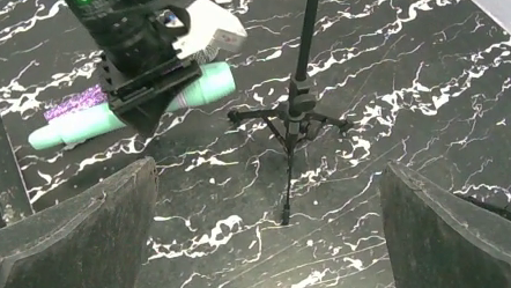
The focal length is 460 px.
In terms of horizontal position, does the gripper sit left of the green microphone seen at (76, 127)? Answer yes or no. No.
The tripod stand seen at (300, 116) stays still: does the gripper need to go right to line up with it? Answer yes or no. Yes.
